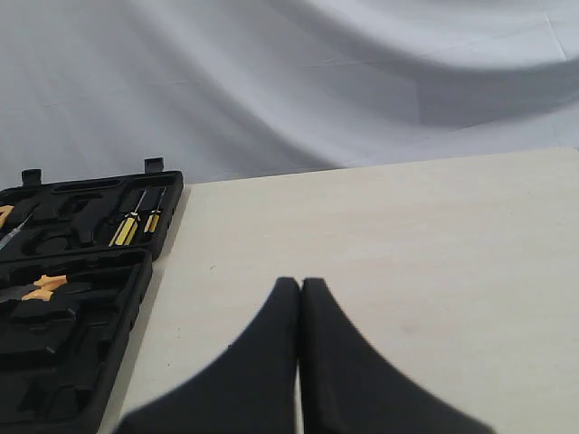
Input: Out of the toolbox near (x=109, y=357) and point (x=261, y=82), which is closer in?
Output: The toolbox near (x=109, y=357).
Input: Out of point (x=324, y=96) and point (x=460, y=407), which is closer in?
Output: Point (x=460, y=407).
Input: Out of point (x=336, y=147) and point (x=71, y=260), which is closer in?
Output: Point (x=71, y=260).
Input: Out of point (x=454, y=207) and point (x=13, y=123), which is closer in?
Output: Point (x=454, y=207).
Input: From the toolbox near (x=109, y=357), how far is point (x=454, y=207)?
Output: Approx. 43.2cm.
